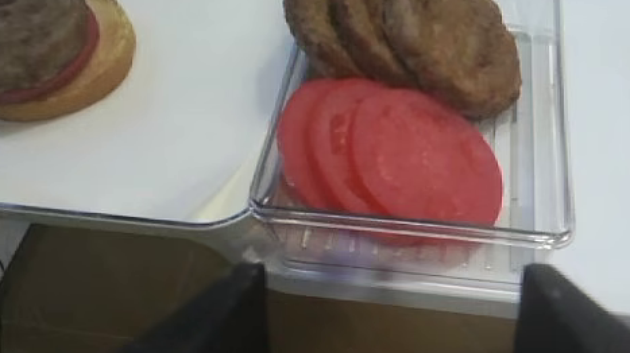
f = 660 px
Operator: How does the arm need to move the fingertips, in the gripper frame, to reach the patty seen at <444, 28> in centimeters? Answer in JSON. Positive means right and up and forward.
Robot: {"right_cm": 2.6, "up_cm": 1.5, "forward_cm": 23.5}
